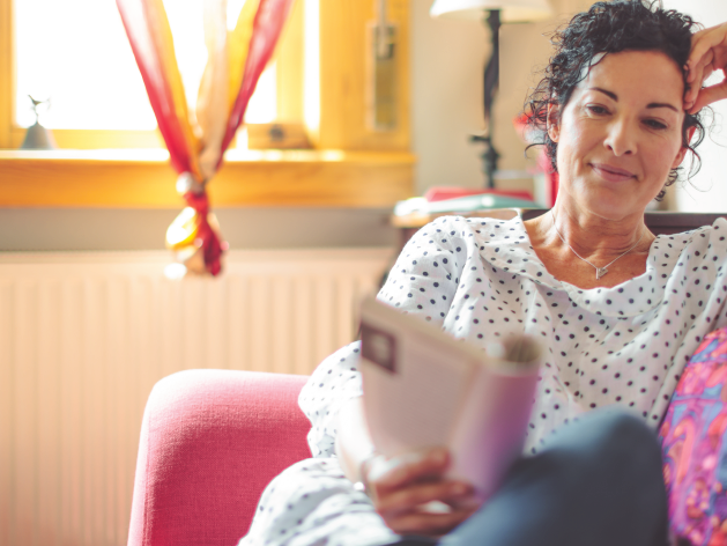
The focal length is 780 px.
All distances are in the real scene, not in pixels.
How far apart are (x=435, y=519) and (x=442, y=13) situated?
152 centimetres

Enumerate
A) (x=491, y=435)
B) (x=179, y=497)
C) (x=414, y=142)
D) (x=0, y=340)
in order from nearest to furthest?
1. (x=491, y=435)
2. (x=179, y=497)
3. (x=0, y=340)
4. (x=414, y=142)

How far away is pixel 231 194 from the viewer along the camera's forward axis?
2035mm

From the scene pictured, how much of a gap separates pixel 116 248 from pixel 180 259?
0.32 meters

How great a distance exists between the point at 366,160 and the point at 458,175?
1.14 feet

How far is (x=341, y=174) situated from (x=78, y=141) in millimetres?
730

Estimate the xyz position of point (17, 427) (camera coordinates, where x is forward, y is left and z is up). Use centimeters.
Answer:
(193, 84, -38)

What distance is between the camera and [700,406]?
848mm

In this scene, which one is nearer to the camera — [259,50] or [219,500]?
[219,500]

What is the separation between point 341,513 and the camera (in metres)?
0.83

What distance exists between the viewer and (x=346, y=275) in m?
2.07

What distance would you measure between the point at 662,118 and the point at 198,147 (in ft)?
3.92

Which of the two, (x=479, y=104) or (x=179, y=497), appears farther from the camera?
(x=479, y=104)

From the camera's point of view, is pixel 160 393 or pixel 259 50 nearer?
pixel 160 393

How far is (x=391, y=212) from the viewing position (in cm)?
221

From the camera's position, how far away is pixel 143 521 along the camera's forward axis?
1100 mm

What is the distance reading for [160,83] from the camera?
1.92m

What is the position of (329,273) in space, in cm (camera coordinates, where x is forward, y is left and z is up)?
(206, 9, 0)

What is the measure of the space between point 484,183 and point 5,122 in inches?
51.2

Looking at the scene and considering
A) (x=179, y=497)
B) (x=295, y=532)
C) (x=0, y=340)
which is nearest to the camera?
(x=295, y=532)

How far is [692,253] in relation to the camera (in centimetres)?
109

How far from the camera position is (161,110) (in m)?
1.92

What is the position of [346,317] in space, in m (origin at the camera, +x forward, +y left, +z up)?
(2.07, 0.05, -0.12)
